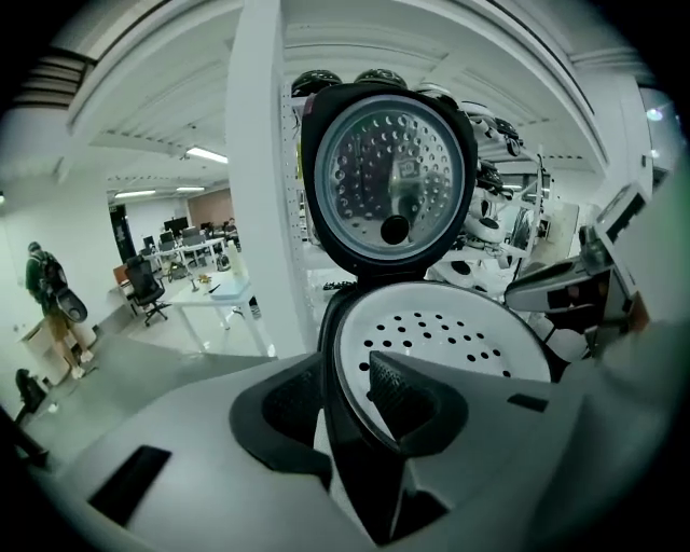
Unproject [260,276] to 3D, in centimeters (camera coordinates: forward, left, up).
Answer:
(78.6, 43.1, -0.3)

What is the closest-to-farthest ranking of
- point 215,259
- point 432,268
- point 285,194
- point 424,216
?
point 424,216, point 285,194, point 432,268, point 215,259

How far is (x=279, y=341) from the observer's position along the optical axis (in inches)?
38.68

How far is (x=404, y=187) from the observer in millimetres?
215

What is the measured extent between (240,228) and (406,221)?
734 mm

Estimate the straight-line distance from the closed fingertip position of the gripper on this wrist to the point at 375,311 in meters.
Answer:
0.088

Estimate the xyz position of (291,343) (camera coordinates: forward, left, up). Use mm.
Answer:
(998, 344, -442)

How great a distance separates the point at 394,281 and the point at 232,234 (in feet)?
19.740

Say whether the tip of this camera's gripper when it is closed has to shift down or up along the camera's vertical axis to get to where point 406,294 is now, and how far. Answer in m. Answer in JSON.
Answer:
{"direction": "up", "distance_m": 0.027}

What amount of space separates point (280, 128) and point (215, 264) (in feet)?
14.952

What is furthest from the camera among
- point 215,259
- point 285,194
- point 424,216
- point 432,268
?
point 215,259

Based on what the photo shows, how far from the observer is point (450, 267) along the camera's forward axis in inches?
48.76

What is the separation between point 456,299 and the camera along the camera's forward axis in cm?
17.9

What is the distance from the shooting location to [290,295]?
0.844m

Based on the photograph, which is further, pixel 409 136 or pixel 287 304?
pixel 287 304

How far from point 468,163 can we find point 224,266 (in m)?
4.847

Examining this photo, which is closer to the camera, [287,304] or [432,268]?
[287,304]

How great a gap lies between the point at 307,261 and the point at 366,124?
0.830 metres

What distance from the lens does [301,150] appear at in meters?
0.158

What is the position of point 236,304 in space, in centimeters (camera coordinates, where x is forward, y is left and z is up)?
(109.7, 81.2, -21.6)

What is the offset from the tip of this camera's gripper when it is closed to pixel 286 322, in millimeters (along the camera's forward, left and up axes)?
(810, 352, -226)

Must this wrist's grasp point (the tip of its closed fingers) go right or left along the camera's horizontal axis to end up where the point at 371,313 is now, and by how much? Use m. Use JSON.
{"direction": "right", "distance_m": 0.024}

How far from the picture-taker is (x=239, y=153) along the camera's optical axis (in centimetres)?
53.6

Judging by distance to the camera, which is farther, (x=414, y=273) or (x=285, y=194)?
(x=285, y=194)

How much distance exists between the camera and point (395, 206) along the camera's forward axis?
229 mm

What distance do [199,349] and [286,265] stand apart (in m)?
1.457

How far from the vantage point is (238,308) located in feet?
7.200
